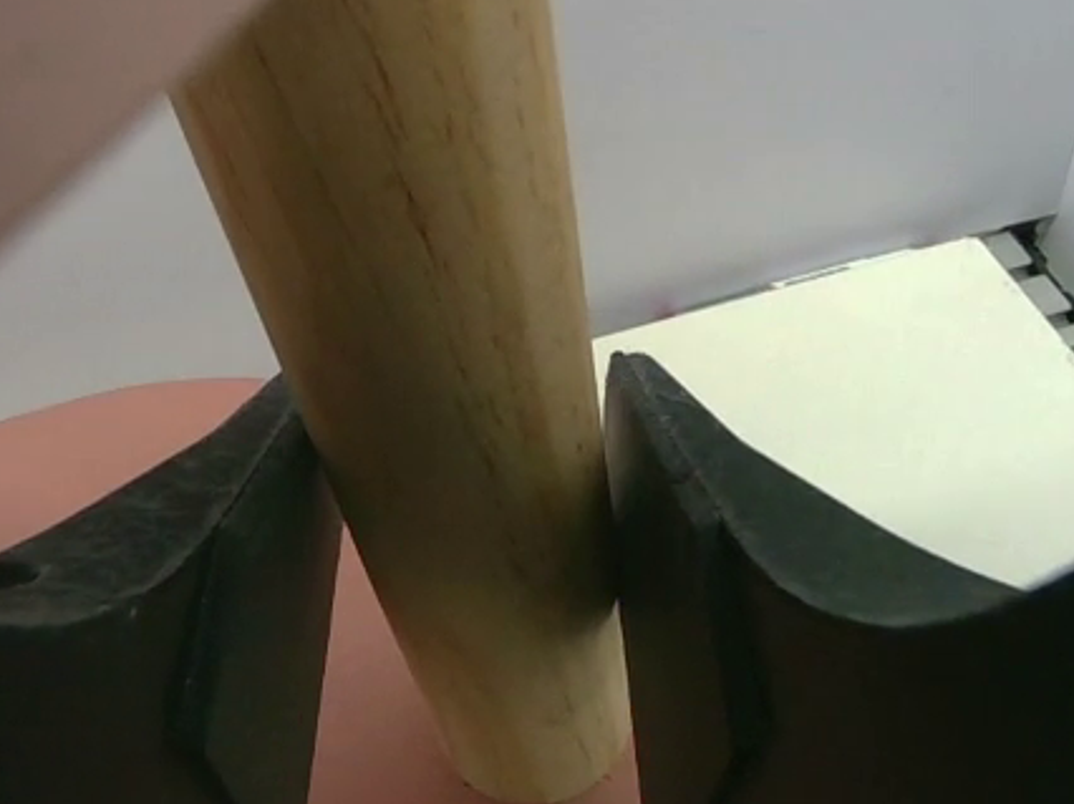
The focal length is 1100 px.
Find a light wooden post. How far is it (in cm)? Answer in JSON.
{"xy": [374, 117], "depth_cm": 8.1}
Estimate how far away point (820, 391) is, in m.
0.43
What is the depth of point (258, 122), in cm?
8.2
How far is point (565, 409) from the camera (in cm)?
10.8
